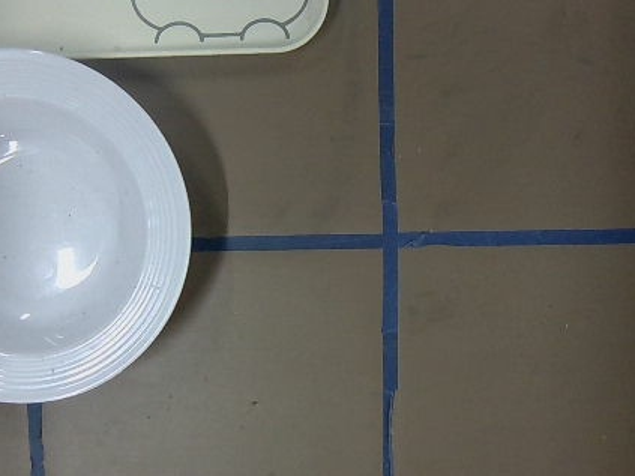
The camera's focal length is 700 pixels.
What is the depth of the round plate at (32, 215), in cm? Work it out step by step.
True size ~ 22.1 cm
Edges: (32, 51), (32, 401)
Apparent size = 401 - 51 = 350 px
Distance from the camera = focal length * true size / apparent size = 700 * 22.1 / 350 = 44.2 cm
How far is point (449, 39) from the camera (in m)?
0.46
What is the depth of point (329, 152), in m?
0.46
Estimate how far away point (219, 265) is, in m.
0.47
